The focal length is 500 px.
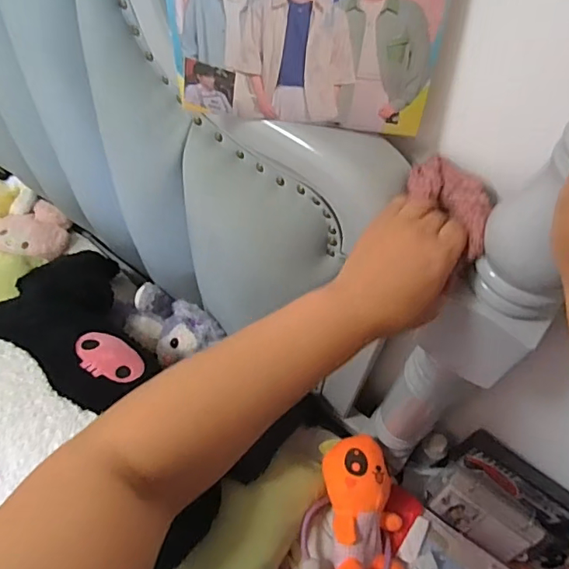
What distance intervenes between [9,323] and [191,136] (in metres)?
0.383

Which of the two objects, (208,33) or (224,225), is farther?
(224,225)

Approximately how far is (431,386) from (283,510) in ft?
1.076

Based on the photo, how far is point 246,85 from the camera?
1.356 ft

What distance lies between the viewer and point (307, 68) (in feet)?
1.281

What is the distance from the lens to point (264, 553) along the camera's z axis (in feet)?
2.394

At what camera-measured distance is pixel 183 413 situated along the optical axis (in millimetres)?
324

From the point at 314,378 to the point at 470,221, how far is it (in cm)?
16.7

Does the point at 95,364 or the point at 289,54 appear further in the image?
the point at 95,364

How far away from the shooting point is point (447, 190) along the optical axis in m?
0.428

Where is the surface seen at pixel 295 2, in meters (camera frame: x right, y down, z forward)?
(0.008, -0.203, 0.354)

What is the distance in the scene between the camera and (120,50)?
1.737 feet

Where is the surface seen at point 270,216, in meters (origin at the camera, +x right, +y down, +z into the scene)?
(-0.016, -0.077, 0.565)

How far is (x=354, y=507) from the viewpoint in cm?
74.5

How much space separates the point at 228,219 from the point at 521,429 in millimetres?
522

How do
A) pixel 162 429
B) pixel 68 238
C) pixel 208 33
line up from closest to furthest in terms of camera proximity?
1. pixel 162 429
2. pixel 208 33
3. pixel 68 238

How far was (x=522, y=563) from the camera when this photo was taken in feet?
2.571

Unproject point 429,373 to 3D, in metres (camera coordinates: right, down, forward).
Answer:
(0.158, 0.097, 0.558)

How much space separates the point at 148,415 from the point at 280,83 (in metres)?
0.275

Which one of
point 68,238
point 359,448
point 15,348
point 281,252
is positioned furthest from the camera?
point 68,238

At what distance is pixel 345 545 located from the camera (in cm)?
73.5

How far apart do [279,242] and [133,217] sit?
0.871ft

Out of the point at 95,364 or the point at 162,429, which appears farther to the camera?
the point at 95,364
